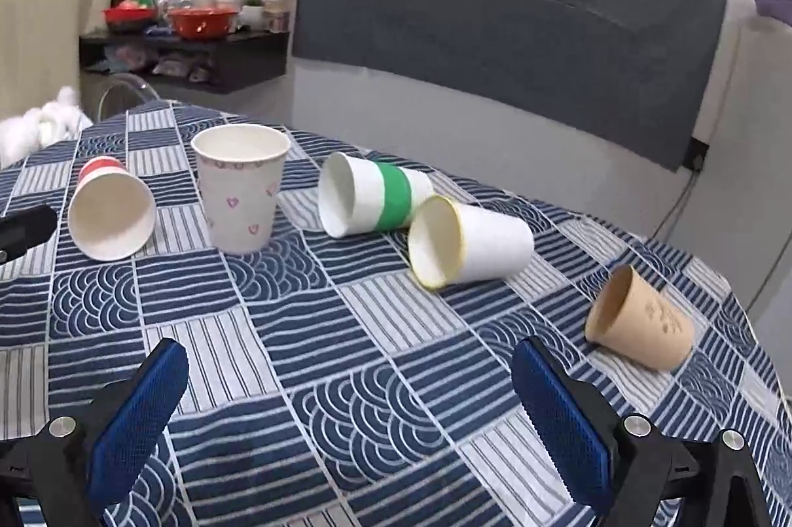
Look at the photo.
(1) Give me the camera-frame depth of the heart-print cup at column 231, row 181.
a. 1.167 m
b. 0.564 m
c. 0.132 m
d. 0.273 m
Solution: d
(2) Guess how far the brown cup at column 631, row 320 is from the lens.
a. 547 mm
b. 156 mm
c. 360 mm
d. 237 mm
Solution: d
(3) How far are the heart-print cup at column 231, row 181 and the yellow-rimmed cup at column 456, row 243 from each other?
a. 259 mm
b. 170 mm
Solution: b
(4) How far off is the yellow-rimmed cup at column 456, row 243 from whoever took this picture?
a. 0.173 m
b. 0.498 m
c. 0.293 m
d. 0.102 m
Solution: c
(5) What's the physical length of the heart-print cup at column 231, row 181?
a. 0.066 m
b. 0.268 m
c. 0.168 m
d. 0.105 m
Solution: d
